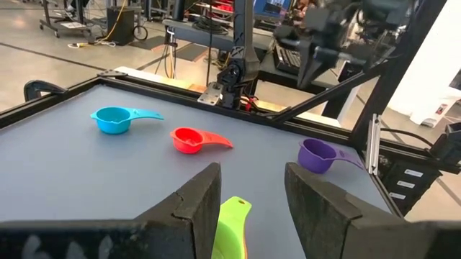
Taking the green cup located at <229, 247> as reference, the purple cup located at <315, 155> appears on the right side in the photo.
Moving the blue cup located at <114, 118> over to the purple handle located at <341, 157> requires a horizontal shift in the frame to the right.
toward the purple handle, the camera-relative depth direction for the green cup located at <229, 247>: farther
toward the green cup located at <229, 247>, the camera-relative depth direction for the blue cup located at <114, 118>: closer
